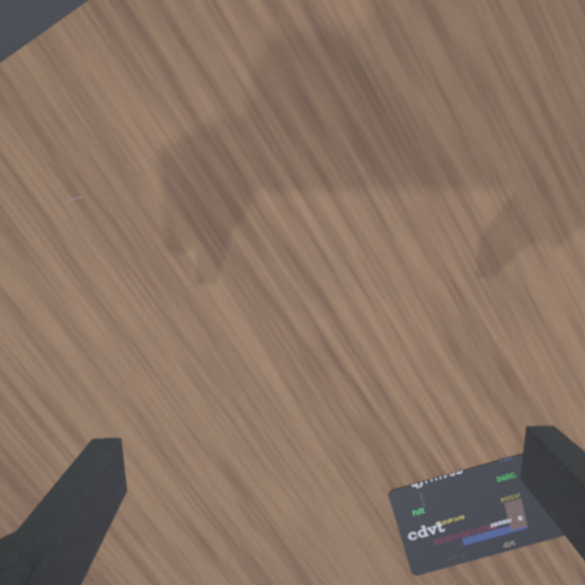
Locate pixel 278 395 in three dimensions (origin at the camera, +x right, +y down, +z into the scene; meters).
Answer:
(-0.007, 0.050, 0.232)

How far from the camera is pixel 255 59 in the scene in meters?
0.199

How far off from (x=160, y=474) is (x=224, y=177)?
14.9cm

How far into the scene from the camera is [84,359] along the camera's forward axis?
0.744 ft

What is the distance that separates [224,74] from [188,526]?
21.8 centimetres

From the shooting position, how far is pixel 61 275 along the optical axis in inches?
8.56

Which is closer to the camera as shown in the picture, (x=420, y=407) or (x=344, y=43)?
(x=344, y=43)

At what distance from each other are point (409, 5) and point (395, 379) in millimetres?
163

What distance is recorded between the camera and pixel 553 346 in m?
0.229

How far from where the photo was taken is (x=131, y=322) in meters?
0.223

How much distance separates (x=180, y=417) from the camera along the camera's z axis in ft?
0.768

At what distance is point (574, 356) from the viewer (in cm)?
23.0

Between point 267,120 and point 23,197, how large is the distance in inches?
4.39

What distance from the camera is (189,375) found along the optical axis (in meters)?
0.229

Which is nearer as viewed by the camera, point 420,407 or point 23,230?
point 23,230

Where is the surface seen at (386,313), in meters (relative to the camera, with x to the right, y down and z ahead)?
(0.044, 0.010, 0.224)
